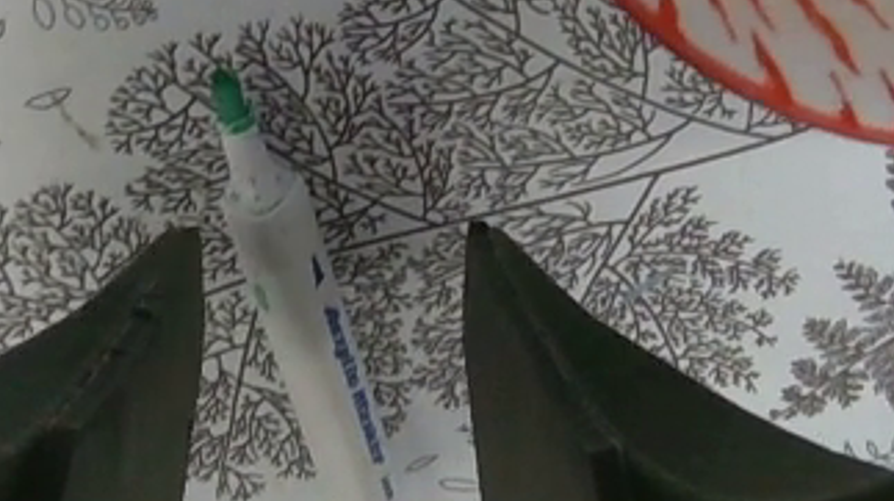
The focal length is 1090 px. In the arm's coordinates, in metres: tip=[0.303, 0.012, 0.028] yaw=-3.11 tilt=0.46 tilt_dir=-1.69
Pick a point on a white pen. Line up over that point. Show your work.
White pen: at (272, 222)
Where the gripper would land: (327, 195)
Offset right in the image ≈ -0.009 m
Offset up in the image ≈ -0.002 m
Image right, in the arm's axes = (cos(yaw), sin(yaw)) = (cos(-3.11), sin(-3.11)) = (-1.000, -0.032)
Image up, in the arm's axes = (-sin(yaw), cos(yaw)) = (0.032, -1.000)
Move = offset right × image right + offset up × image up = -0.009 × (-1.000, -0.032) + (-0.002) × (0.032, -1.000) = (0.009, 0.002) m
Goal = tip + move = (0.303, 0.012) + (0.009, 0.002) = (0.312, 0.014) m
Length of the move = √(0.009² + 0.002²) = 0.009 m
Lined up before moving (within 0.02 m)? 0.009 < 0.02, so yes
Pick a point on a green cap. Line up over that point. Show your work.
Green cap: at (236, 114)
Where the gripper would land: (327, 195)
Offset right in the image ≈ -0.013 m
Offset up in the image ≈ 0.016 m
Image right, in the arm's axes = (cos(yaw), sin(yaw)) = (cos(-3.11), sin(-3.11)) = (-1.000, -0.032)
Image up, in the arm's axes = (-sin(yaw), cos(yaw)) = (0.032, -1.000)
Move = offset right × image right + offset up × image up = -0.013 × (-1.000, -0.032) + 0.016 × (0.032, -1.000) = (0.014, -0.016) m
Goal = tip + move = (0.303, 0.012) + (0.014, -0.016) = (0.317, -0.004) m
Length of the move = √(0.014² + (-0.016)²) = 0.021 m
Lined up before moving (within 0.02 m)? 0.021 ≥ 0.02, so no
